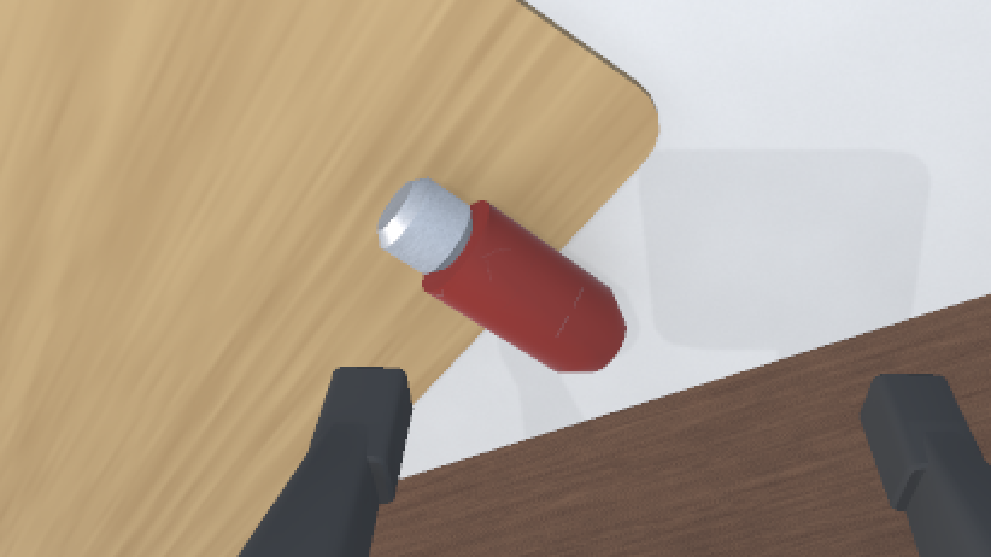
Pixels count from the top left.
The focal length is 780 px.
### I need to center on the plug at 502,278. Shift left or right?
left

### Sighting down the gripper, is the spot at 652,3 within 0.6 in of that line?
No.

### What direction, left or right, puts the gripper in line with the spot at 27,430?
left

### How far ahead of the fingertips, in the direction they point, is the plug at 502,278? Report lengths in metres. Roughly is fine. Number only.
0.03

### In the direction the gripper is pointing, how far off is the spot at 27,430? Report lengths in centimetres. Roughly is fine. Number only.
5

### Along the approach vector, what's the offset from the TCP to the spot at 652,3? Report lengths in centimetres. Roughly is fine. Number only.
6

